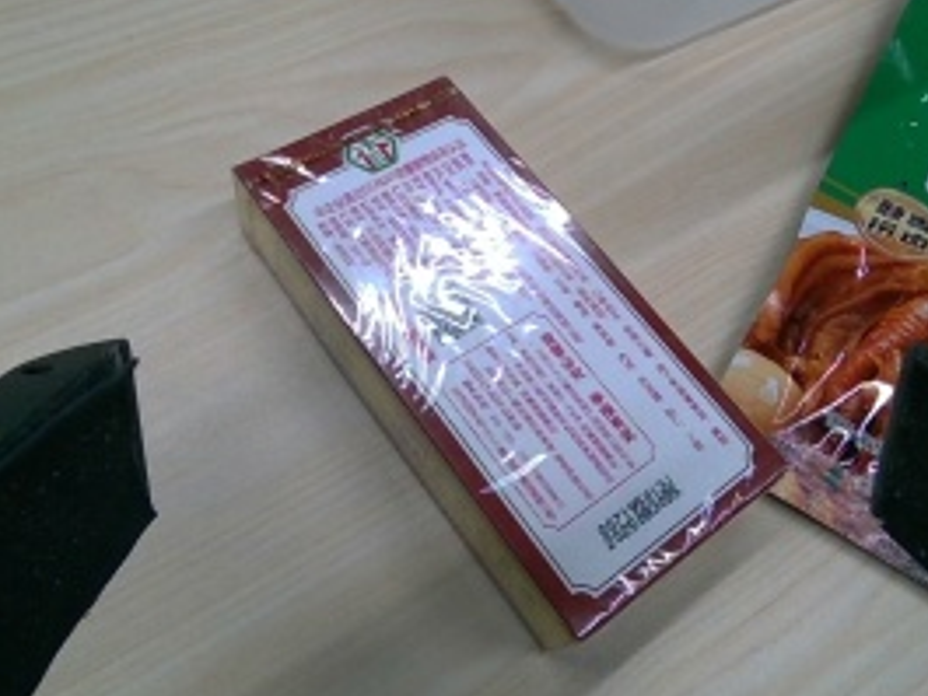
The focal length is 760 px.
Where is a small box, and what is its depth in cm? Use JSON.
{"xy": [509, 358], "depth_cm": 15.4}
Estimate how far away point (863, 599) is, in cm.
16.6
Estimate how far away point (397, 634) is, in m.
0.150
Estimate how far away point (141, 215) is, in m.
0.183
